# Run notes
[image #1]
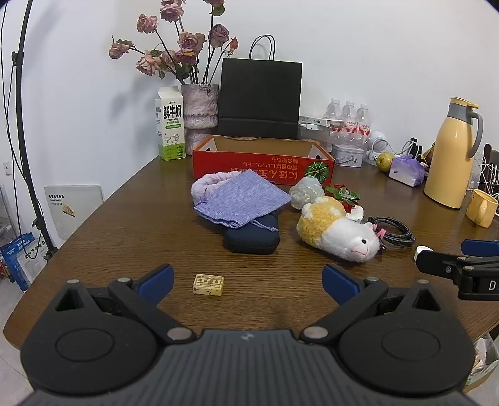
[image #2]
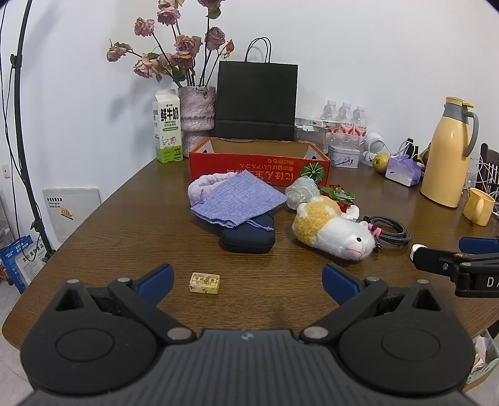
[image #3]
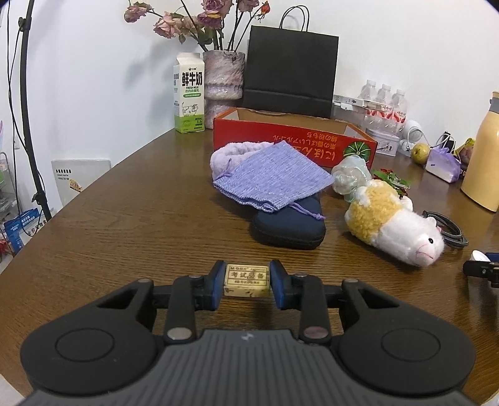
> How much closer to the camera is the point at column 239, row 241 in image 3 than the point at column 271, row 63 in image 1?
38.9 centimeters
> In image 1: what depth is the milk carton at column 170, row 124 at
About 64.8 centimeters
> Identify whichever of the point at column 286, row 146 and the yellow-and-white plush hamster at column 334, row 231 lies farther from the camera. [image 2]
The point at column 286, row 146
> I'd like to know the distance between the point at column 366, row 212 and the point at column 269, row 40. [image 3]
About 56.3 centimeters
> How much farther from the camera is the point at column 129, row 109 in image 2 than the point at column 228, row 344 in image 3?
71.3 centimeters
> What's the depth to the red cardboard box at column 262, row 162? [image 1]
About 50.9 centimeters
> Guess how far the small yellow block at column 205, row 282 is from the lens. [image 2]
About 23.6 centimeters
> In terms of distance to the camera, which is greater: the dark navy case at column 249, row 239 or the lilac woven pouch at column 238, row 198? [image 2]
The lilac woven pouch
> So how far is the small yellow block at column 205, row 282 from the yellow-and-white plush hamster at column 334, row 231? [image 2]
About 17.0 centimeters
